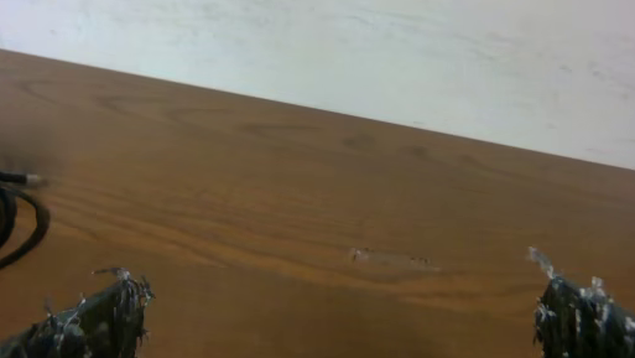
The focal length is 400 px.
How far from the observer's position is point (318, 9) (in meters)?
0.545

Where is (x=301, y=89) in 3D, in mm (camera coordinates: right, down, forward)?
(-24, -135, 607)

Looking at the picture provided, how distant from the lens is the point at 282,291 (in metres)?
0.313

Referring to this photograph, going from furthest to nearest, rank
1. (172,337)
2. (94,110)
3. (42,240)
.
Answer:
(94,110) → (42,240) → (172,337)

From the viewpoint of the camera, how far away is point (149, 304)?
0.286 meters

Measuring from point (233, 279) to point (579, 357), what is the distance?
27.1cm

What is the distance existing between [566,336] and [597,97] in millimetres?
617

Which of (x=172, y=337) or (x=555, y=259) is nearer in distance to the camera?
(x=172, y=337)

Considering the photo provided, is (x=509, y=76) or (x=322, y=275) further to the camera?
(x=509, y=76)

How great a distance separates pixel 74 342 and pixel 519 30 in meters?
0.599

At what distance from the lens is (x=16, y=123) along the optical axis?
1.501 feet

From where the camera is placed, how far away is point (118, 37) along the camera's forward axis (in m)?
0.597

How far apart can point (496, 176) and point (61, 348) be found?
0.536 metres

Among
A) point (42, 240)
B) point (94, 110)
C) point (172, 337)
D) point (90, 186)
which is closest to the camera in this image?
point (172, 337)

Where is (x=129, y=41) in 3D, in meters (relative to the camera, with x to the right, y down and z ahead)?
(-0.279, -0.204, 0.599)

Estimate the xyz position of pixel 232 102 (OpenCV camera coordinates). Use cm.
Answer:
(-12.4, -11.2, 59.0)

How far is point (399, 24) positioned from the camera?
1.779 feet

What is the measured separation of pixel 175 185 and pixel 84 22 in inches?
14.15

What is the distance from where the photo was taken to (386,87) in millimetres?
589

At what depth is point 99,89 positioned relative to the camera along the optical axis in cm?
55.9

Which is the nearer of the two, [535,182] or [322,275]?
[322,275]

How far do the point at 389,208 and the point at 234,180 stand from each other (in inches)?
6.55

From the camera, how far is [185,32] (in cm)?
58.2
